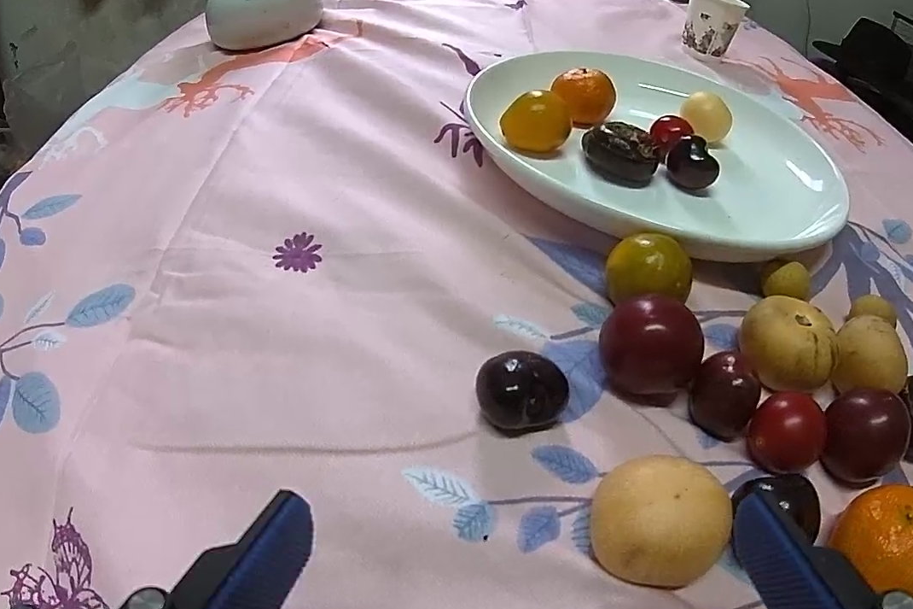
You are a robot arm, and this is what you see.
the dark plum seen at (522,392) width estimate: 3.3 centimetres
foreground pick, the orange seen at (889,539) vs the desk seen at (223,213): The orange
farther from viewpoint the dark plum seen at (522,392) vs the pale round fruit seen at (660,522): The dark plum
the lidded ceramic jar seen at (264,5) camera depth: 41.5 centimetres
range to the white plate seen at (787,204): 30.9 centimetres
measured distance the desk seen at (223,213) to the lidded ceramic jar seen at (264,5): 33.9 centimetres
